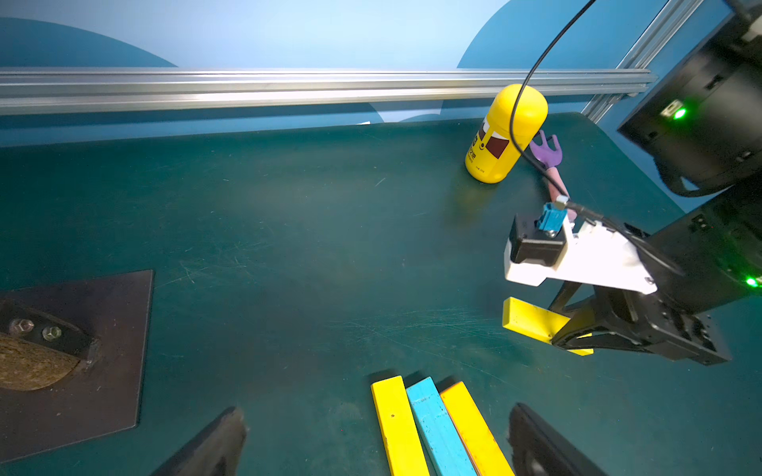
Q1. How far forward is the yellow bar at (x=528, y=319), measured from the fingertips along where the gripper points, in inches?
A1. 5.4 inches

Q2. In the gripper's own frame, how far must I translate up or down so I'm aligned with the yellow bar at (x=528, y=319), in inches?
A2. 3.2 inches down

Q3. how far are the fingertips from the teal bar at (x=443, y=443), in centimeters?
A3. 18.4 centimeters

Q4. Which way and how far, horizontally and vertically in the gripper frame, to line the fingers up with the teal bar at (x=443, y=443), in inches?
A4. 2.3 inches to the right, then 6.2 inches down

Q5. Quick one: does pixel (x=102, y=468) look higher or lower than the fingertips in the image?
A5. lower

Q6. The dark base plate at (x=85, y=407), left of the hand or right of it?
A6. left

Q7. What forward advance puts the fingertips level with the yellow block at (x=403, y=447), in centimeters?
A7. 7.0 centimeters

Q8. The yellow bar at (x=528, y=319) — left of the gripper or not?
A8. no

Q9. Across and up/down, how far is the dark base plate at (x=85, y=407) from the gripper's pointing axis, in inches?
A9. 9.3 inches to the left, then 4.5 inches down

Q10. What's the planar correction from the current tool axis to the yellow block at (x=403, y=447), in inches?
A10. 0.9 inches to the right, then 6.0 inches down

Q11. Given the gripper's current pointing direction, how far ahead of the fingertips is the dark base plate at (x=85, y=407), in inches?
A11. 3.0 inches

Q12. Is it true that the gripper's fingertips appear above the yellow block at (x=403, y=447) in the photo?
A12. yes

